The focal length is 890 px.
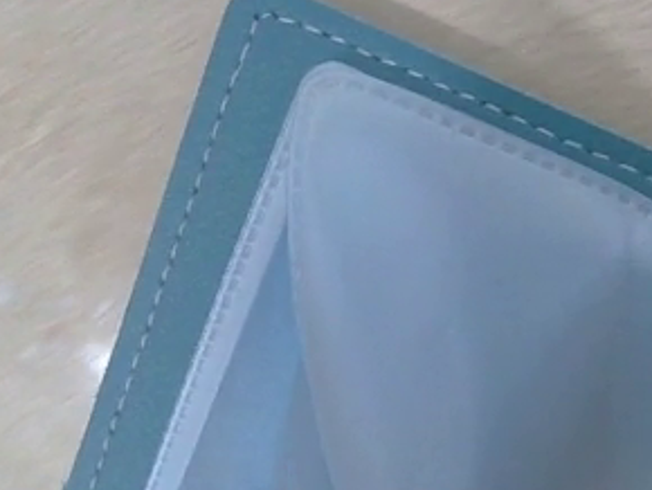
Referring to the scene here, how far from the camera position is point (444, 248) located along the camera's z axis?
93 mm

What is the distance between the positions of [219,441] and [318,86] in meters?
0.044

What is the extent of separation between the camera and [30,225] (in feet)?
0.386

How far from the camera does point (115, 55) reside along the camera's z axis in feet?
0.366

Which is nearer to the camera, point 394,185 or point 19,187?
point 394,185

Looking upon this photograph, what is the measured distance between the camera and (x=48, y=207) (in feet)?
0.382

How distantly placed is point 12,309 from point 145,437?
0.025m

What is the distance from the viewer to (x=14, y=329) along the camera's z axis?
0.394 ft

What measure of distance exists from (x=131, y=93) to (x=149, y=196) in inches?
0.49

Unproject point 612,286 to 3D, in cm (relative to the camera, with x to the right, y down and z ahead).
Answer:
(2.9, 0.4, 8.7)

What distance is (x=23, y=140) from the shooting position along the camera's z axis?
11.7cm

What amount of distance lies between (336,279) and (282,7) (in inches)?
1.23

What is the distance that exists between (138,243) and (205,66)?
0.076ft

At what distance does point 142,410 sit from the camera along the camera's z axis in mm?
114

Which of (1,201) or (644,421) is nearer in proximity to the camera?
(644,421)

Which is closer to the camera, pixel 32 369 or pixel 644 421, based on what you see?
pixel 644 421

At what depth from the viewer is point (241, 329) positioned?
0.353 feet

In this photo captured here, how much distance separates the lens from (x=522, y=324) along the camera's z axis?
9.0cm

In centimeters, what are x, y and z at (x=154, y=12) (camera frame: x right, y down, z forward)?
(-2.0, -2.7, 10.9)

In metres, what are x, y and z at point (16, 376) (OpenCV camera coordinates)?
(-0.041, 0.018, 0.121)
